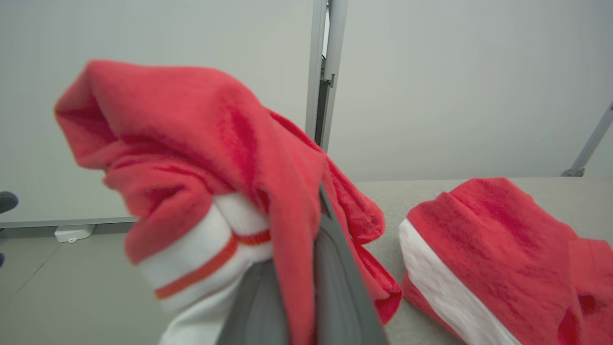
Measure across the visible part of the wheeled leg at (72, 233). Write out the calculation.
Real size ≈ 10.1 cm
Endpoints: (55, 234), (91, 232)
Size in the image = sqrt((91 - 55)^2 + (234 - 232)^2) = 36 px
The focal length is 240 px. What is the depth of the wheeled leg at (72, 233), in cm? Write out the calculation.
Distance from the camera = focal length * real size / size in the image = 240 * 10.1 / 36 = 67.3 cm
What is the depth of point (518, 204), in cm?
17.7
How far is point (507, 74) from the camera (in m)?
0.679
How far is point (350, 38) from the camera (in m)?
0.565
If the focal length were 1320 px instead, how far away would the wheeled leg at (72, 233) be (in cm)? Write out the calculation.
Distance from the camera = focal length * real size / size in the image = 1320 * 10.1 / 36 = 370.3 cm
